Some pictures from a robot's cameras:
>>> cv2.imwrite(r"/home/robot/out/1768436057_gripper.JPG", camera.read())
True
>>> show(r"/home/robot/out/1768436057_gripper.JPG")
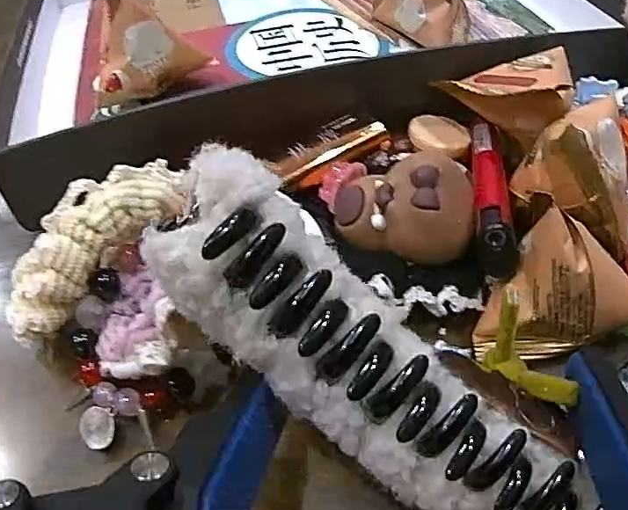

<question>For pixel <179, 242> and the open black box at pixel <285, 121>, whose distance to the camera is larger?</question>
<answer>the open black box at pixel <285, 121></answer>
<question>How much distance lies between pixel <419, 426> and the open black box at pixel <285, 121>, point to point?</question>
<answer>about 12.9 cm</answer>
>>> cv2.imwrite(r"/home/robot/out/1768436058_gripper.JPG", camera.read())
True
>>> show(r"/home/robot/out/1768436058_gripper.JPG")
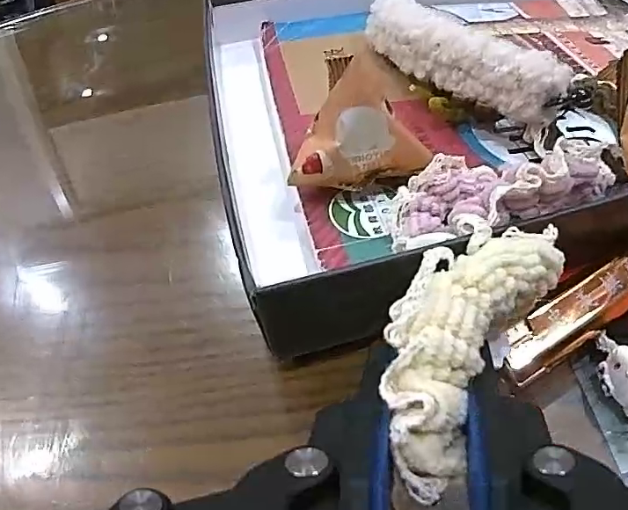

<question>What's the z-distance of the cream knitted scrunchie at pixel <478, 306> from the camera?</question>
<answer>about 10.4 cm</answer>
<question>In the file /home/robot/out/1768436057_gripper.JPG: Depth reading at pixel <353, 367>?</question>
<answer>about 10.0 cm</answer>
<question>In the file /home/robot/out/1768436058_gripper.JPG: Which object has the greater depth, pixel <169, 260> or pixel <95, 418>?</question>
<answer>pixel <169, 260></answer>
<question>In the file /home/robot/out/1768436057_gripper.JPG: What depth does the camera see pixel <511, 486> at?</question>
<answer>about 9.2 cm</answer>
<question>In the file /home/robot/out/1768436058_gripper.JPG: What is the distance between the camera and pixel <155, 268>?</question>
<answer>about 20.8 cm</answer>
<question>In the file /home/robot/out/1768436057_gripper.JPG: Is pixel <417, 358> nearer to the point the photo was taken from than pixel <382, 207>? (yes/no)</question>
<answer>yes</answer>
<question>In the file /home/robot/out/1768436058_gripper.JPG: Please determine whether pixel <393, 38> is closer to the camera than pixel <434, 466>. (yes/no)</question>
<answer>no</answer>
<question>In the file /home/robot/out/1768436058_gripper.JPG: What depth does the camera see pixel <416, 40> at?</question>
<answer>about 22.2 cm</answer>
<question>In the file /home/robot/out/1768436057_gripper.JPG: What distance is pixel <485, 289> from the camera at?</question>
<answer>about 16.6 cm</answer>
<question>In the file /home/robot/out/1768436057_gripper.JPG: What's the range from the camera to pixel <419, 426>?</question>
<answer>about 9.6 cm</answer>
